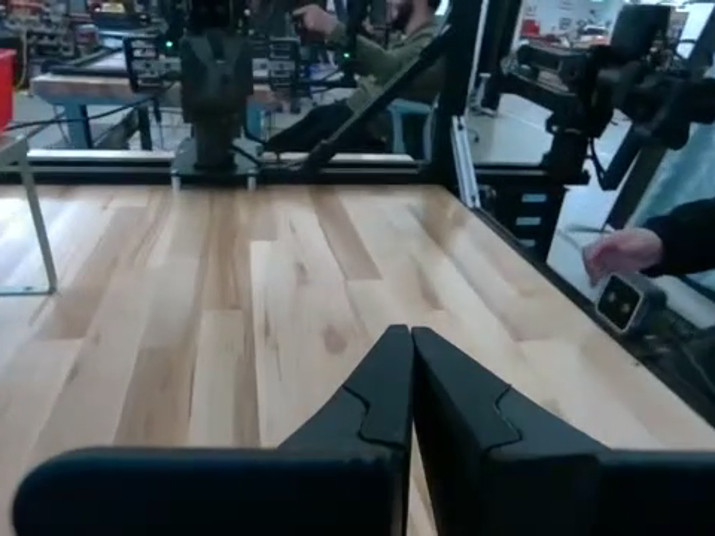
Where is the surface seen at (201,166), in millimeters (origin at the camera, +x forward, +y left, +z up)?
(721, 231, 152)

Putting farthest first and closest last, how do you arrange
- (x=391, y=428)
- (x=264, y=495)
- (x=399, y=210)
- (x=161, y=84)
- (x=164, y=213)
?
1. (x=399, y=210)
2. (x=164, y=213)
3. (x=161, y=84)
4. (x=391, y=428)
5. (x=264, y=495)

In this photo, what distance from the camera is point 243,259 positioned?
52.2 cm

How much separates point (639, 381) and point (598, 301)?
0.296 feet

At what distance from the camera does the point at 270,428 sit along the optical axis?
1.043ft

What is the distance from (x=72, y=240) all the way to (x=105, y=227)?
0.044 metres

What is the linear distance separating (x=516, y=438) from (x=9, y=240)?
2.020ft

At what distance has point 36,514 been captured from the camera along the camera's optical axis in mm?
36

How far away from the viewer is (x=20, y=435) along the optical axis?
300 millimetres

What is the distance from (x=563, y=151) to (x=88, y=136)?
5.628 ft

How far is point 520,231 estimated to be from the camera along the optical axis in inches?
34.75

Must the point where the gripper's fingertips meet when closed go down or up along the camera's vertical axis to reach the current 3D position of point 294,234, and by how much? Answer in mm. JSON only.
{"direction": "up", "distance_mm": 61}

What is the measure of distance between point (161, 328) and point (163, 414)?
0.340 ft

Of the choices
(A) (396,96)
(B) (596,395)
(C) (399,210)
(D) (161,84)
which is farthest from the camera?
(A) (396,96)

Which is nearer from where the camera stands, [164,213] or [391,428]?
[391,428]

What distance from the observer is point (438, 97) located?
766mm

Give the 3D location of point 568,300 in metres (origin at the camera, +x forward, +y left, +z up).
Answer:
(0.488, -0.215, -0.033)

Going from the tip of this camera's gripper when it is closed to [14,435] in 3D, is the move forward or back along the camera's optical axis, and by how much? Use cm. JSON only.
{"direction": "forward", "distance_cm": 19.1}

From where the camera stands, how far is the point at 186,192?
68.9 cm

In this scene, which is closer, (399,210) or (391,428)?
(391,428)

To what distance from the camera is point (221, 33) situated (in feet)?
1.717

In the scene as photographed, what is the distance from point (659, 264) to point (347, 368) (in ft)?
1.277

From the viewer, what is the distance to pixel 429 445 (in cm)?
8.5

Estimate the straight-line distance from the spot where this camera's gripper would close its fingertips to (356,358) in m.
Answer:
0.284

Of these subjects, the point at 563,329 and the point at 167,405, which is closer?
the point at 167,405

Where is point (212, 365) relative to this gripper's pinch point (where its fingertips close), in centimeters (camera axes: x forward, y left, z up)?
(25.9, 12.2, -5.4)

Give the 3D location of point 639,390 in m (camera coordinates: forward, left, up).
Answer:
(0.370, -0.220, -0.096)
